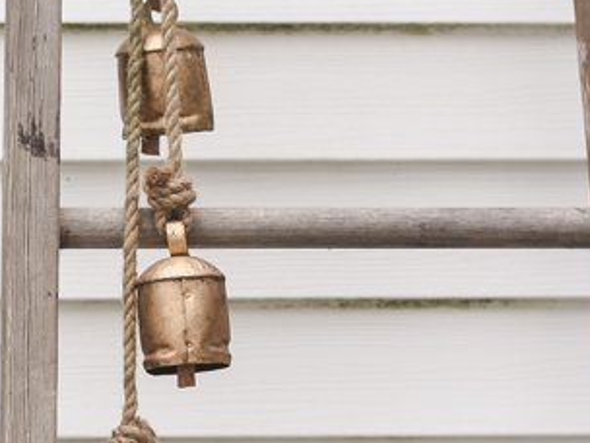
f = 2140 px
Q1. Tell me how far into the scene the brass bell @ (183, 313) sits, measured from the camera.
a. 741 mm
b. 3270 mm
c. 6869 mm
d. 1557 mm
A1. d.

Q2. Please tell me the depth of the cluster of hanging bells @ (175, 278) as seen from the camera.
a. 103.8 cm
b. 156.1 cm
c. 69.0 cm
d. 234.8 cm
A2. b.

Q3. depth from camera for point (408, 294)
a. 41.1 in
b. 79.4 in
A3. b.

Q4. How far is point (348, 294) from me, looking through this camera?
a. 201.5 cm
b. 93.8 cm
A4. a.

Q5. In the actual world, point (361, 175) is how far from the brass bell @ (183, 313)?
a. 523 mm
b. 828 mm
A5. a.

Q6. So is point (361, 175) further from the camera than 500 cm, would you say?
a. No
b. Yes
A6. a.

